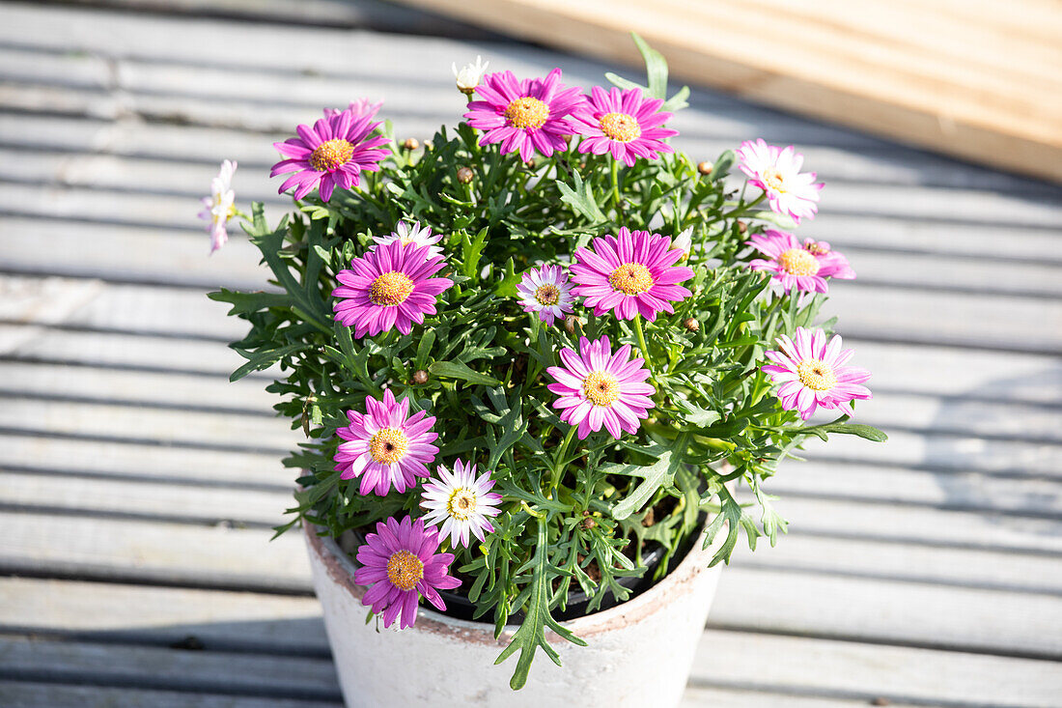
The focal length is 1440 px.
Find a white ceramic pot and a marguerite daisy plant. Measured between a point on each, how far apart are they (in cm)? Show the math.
White ceramic pot: pixel (470, 650), depth ≈ 56.6 cm
Marguerite daisy plant: pixel (538, 346), depth ≈ 56.1 cm
Difference across the image ≈ 12.2 cm
Depth difference = 56.6 − 56.1 = 0.5 cm
Distance = √(difference across the image² + depth difference²) = √(12.2² + 0.5²) = 12.2 cm
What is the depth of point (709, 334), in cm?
56.1
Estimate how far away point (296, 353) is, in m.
0.58
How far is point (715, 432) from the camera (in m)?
0.55
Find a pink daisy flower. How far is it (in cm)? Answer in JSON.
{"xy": [629, 274], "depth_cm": 52.1}
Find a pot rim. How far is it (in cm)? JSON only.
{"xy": [485, 631], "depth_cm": 56.2}
